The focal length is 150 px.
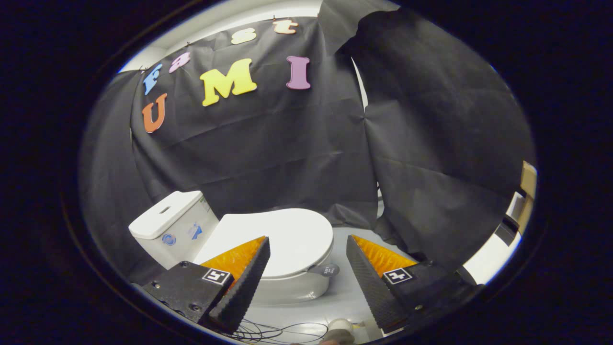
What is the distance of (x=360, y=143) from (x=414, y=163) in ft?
1.383

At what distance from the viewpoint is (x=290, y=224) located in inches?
18.00

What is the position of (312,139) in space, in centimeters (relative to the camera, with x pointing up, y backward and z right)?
(27.8, -103.7, 0.8)

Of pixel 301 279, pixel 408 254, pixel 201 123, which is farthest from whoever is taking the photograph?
pixel 201 123

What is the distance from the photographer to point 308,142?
104.0 centimetres

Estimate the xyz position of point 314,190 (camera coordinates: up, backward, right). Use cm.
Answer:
(-13.7, -115.4, 2.6)

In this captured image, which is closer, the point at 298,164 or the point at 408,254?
the point at 408,254

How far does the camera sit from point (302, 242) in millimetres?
367

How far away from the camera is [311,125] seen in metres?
1.003

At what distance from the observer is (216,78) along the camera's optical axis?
728 millimetres

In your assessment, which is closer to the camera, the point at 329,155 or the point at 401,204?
the point at 401,204

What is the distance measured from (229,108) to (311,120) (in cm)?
58.1

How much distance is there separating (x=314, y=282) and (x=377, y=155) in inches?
30.09

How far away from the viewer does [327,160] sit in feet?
3.529

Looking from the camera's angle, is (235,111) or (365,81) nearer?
(365,81)

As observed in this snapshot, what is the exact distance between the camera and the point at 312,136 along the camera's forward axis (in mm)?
1031

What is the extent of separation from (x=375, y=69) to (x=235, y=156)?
1.057 m

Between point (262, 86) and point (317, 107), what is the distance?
428mm

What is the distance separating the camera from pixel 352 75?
0.745m

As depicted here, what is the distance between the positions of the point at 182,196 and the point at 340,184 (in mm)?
966

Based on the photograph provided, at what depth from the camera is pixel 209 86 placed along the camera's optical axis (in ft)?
2.424

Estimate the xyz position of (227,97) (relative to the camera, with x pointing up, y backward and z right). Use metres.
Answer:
(0.610, -0.812, -0.574)

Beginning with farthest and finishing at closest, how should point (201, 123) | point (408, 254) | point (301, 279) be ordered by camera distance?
point (201, 123) → point (408, 254) → point (301, 279)
